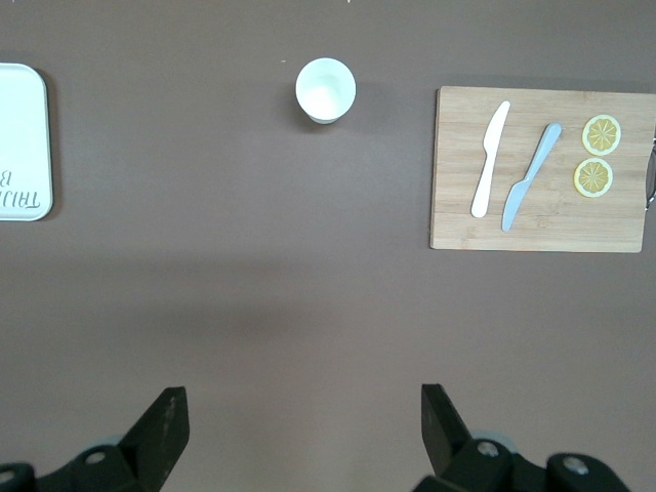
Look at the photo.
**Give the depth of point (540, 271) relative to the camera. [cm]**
Close to 61.8 cm.

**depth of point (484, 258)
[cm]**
The depth is 61.4 cm.

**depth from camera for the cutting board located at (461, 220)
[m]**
Maybe 0.595 m.

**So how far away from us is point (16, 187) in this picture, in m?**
Depth: 0.579 m.

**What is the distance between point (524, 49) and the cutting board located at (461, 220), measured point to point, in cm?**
Somewhere around 27.0 cm.

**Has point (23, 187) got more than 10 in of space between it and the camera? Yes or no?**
Yes.

